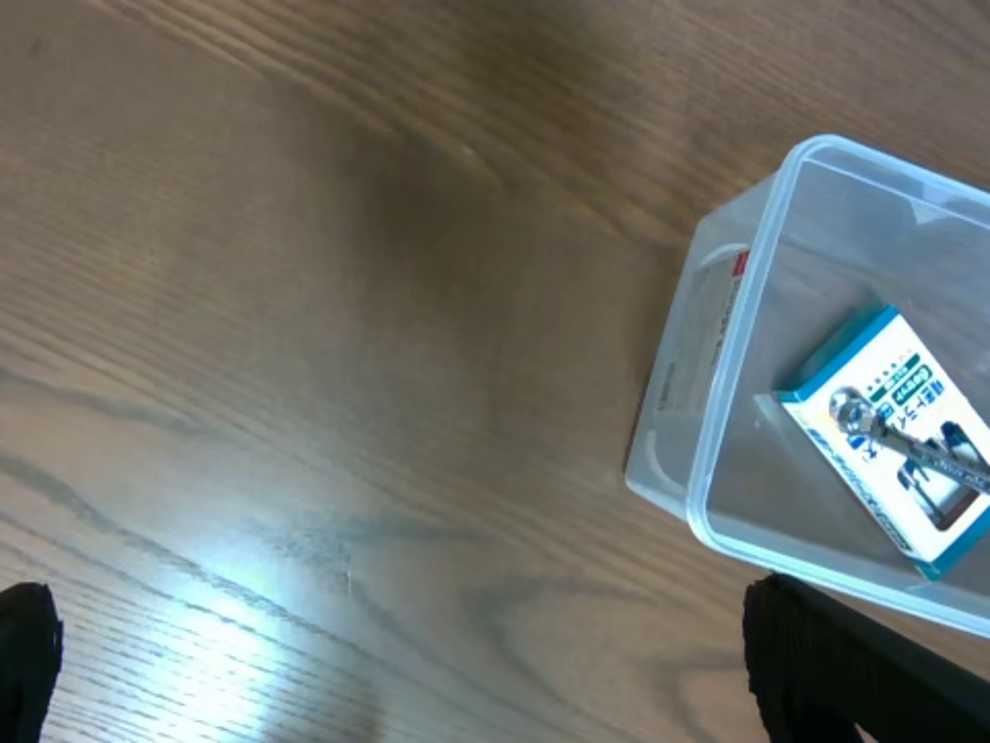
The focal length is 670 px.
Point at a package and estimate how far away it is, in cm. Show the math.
Pixel: (935, 514)
Opposite edges: (850, 485), (963, 394)
Apparent span = √((963 - 850)² + (485 - 394)²) = 145 px
True span ≈ 7.7 cm
Depth = focal length · true span / apparent span = 670 · 7.7 / 145 = 35.6 cm
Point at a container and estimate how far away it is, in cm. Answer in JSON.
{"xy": [856, 234], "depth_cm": 38.6}
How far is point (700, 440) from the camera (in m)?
0.28
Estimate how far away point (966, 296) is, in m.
0.40
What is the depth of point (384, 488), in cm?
35.6
